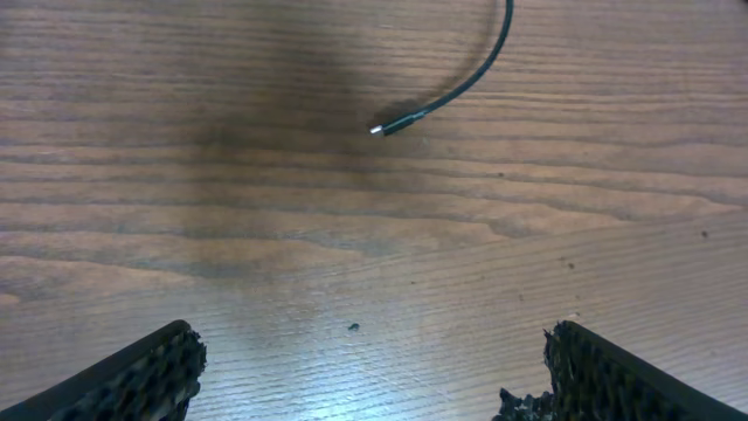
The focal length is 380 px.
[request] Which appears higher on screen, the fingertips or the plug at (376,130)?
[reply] In the picture, the plug at (376,130) appears higher than the fingertips.
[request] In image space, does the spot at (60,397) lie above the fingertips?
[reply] No.
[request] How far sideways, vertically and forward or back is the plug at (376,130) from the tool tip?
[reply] 0.1 centimetres right, 1.8 centimetres up and 14.4 centimetres forward, gripper frame.
